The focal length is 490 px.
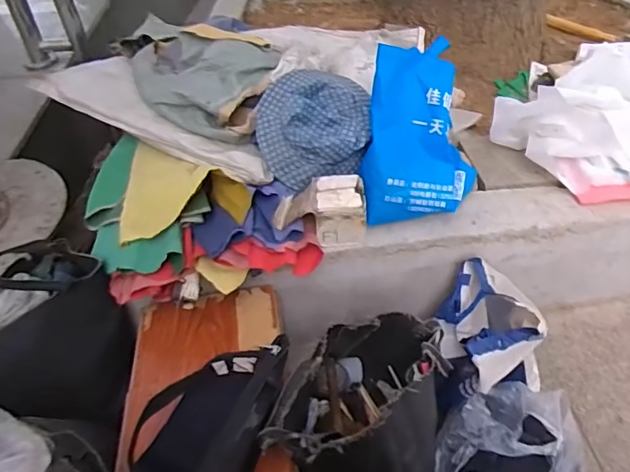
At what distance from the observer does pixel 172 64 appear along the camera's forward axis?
120.4 centimetres

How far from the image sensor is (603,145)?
1010 millimetres

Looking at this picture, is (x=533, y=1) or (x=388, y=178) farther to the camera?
(x=533, y=1)

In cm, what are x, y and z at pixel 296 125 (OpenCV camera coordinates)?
(-3.7, -23.2, 103.1)

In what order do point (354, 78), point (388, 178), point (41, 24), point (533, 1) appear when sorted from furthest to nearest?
point (41, 24) → point (533, 1) → point (354, 78) → point (388, 178)

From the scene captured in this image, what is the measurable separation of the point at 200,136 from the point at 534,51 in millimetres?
1214

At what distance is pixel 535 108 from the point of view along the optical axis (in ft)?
3.420

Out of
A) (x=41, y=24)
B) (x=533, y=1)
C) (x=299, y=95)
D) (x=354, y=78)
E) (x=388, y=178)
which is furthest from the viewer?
(x=41, y=24)

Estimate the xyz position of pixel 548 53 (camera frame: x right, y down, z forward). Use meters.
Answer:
(0.866, -0.680, 1.693)

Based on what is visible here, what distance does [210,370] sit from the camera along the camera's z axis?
829 millimetres

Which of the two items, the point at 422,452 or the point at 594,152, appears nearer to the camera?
the point at 422,452

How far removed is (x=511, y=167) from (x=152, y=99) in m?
0.856

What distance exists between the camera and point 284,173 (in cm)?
109.3

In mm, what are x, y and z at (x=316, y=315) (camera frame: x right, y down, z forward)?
(6, 167, 1091)

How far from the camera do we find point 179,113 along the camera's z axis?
114.0 cm

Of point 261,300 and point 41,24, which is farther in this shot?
point 41,24

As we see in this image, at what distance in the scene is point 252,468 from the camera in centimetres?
73.0

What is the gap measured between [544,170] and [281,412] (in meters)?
0.780

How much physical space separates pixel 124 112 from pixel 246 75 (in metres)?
0.358

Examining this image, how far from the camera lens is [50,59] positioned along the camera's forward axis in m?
2.011

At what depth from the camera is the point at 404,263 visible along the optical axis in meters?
1.035

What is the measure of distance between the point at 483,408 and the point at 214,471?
0.450 meters

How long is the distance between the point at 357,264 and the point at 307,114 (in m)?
0.333
